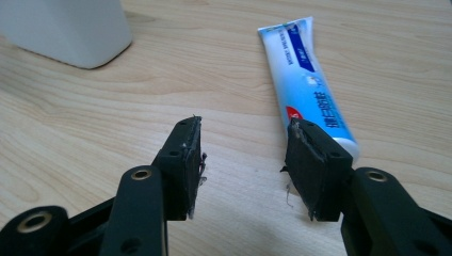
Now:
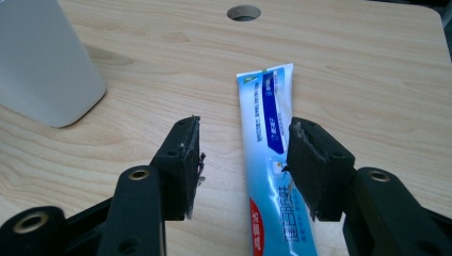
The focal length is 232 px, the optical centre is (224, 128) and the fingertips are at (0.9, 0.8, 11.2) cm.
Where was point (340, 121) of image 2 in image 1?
[359, 64]
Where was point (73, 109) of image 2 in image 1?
[104, 50]
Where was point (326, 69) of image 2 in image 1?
[342, 26]
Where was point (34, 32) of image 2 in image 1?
out of view
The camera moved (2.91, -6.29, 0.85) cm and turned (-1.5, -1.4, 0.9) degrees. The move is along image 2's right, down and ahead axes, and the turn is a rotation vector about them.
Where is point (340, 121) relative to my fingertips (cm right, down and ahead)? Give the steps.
Match in image 1: (359, 64)
Lens distortion: small
Without the rotation = (359, 64) rotated by (1.5, 1.4, -0.9) degrees = (367, 54)
Shift in y = 54 - 121 = -67 px
Pixels from centre = 54 - 128 = -74 px
Depth = (focal length * move down - pixels from centre * move ahead) / shift = (232 * (-6.29) - (-74) * 0.85) / (-67) = (-1459.28 - (-62.9)) / (-67) = -1396.38 / (-67) = 20.8 cm
Right of the camera = (x - centre x) * depth / focal length = (340 - 224) * 20.8 / 232 = 10.4 cm
Down from the camera = (y - centre y) * depth / focal length = (121 - 128) * 20.8 / 232 = -0.6 cm
From the fingertips = (right, down, depth) - fingertips = (10.4, -0.6, 20.8) - (0.9, 0.8, 11.2) = (9.5, -1.4, 9.6) cm
Between the fingers? no
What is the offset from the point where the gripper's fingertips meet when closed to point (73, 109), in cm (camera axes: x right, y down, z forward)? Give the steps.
Match in image 1: (104, 50)
Lens distortion: small
Without the rotation = (104, 50) rotated by (1.5, 1.4, -0.9) degrees = (109, 46)
Shift in y = 46 - 109 = -63 px
Pixels from centre = 46 - 128 = -82 px
Depth = (focal length * move down - pixels from centre * move ahead) / shift = (232 * (-6.29) - (-82) * 0.85) / (-63) = (-1459.28 - (-69.7)) / (-63) = -1389.58 / (-63) = 22.1 cm
Right of the camera ≈ -14.6 cm
Down from the camera ≈ -1.9 cm
From the fingertips = (right, down, depth) - fingertips = (-14.6, -1.9, 22.1) - (0.9, 0.8, 11.2) = (-15.5, -2.7, 10.9) cm
Between the fingers? no
